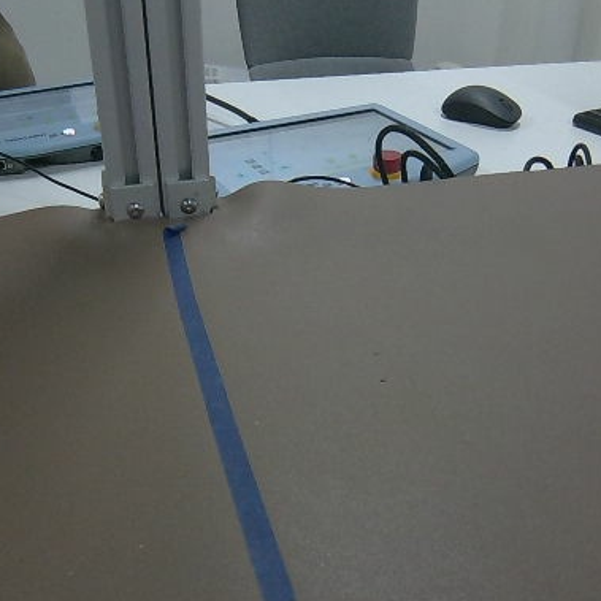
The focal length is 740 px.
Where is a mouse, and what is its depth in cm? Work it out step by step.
Position in the image: (474, 103)
Edges: (446, 99), (521, 112)
Apparent size = sqrt((521 - 446)^2 + (112 - 99)^2) = 76 px
Real size: about 9.8 cm
Depth = focal length * real size / apparent size = 740 * 9.8 / 76 = 95.4 cm
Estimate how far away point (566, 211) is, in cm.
48.2
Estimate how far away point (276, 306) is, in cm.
37.6
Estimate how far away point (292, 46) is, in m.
1.676
